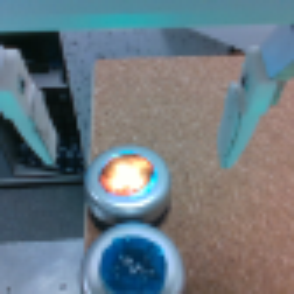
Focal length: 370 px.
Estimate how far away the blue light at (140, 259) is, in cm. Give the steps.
Real size ~ 6.0 cm
Edge pixels: (85, 259), (180, 259)
Apparent size = 180 - 85 = 95 px
Distance from the camera = focal length * real size / apparent size = 370 * 6.0 / 95 = 23.4 cm
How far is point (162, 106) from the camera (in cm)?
39.3
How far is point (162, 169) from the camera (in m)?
0.288
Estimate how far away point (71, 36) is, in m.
1.004
